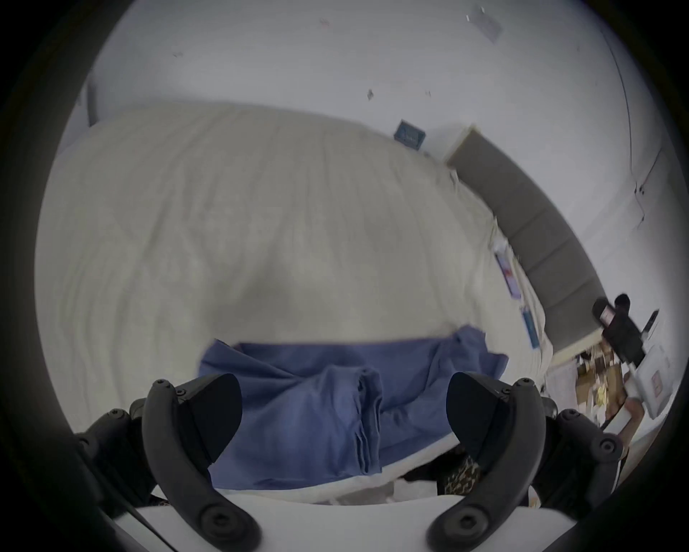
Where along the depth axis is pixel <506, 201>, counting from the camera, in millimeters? 668 millimeters.
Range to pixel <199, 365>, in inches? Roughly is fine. 7 inches.
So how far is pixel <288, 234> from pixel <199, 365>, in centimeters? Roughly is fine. 22 centimeters.
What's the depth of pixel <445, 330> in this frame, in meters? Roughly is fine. 0.34 meters.
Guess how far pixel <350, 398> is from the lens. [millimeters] 189 millimeters.
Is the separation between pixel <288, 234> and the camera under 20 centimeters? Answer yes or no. No.
